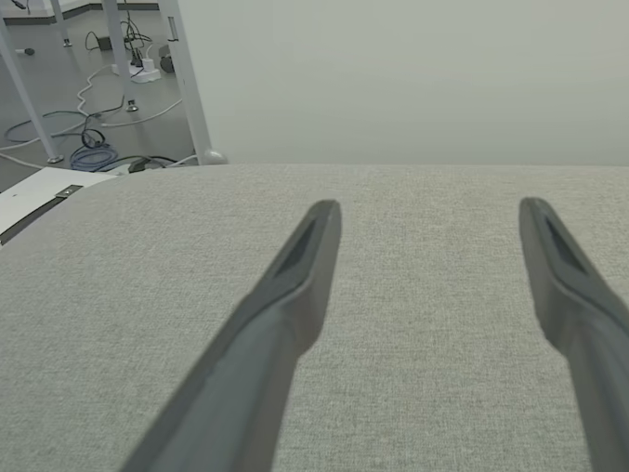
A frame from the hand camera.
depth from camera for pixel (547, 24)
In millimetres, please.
Its depth is about 523 millimetres.
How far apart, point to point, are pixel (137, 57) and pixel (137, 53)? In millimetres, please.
31 millimetres or so.
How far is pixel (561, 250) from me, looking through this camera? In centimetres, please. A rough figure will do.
Roughly 8 centimetres.
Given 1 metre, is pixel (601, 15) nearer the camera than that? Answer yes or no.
Yes
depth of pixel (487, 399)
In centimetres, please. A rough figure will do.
I'd estimate 24 centimetres.
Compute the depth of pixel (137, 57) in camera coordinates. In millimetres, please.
Depth: 2059 millimetres.
